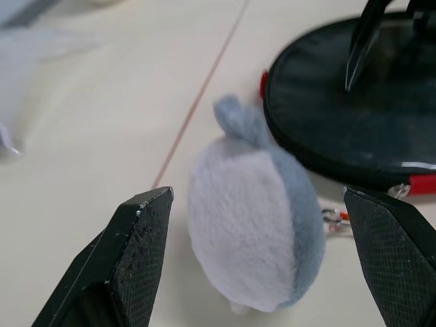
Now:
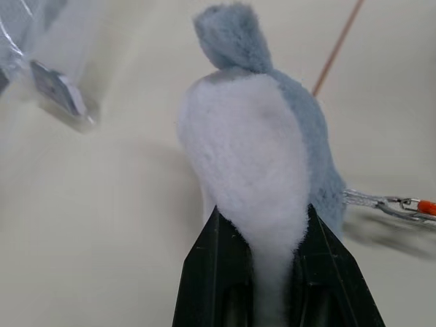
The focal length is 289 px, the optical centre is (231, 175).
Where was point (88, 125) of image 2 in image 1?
[14, 157]
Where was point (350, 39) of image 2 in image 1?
[204, 94]
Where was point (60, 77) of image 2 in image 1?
out of view
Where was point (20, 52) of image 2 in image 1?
out of view
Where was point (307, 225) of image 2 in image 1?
on the gripper
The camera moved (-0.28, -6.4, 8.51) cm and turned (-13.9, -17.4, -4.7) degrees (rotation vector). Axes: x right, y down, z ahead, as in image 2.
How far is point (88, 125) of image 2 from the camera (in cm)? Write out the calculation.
Match in image 1: (14, 157)
Lens distortion: too large to triangulate
Depth by eye ~ 22.6 cm
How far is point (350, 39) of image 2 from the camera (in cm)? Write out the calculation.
Match in image 1: (204, 94)
Lens distortion: small
Corrected for the turn = (204, 94) rotated by (13.9, 17.4, 4.7) degrees = (306, 9)
Shift in x = 306 - 350 = -44 px
Pixels from centre = 306 - 231 = 75 px
Depth = (focal length * move right - pixels from centre * move ahead) / shift = (289 * (-0.28) - 75 * 8.51) / (-44) = (-80.92 - 638.25) / (-44) = -719.17 / (-44) = 16.3 cm
